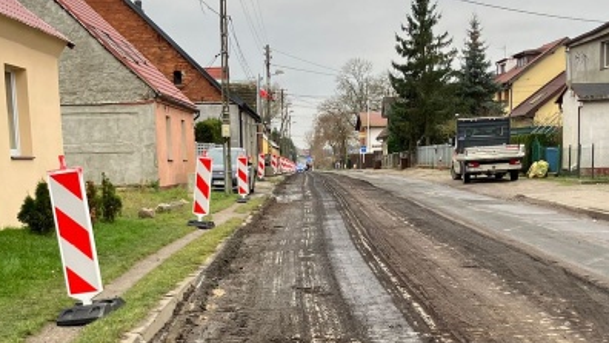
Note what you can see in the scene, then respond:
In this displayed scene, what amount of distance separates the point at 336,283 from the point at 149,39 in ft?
94.0

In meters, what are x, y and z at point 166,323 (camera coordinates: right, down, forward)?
(-1.29, 1.43, 5.55)

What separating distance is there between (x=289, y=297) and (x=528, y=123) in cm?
3709

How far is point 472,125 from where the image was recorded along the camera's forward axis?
26.8 metres

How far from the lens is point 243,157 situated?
19162 mm

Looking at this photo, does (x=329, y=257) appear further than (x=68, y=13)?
No

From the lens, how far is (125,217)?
12.9 metres

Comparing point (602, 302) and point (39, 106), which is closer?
point (602, 302)

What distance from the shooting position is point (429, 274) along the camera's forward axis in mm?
7134

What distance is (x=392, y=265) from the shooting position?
25.6 feet

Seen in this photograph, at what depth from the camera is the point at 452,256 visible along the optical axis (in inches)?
327

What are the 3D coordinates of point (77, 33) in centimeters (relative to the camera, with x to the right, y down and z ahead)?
(-799, -489, 2063)

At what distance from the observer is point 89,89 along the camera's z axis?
2089 cm

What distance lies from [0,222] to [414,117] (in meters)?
40.3

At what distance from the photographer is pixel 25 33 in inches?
443

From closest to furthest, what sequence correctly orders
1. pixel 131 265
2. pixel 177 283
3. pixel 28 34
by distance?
pixel 177 283, pixel 131 265, pixel 28 34

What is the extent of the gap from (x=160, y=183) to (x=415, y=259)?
14392 mm

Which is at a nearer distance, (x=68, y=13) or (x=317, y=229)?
(x=317, y=229)

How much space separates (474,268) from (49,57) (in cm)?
976

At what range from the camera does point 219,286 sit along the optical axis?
7106 mm

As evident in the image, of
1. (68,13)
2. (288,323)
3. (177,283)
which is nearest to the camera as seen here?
(288,323)

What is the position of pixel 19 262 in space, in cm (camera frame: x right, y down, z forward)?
(-359, 114, 751)

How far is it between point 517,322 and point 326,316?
1730 mm
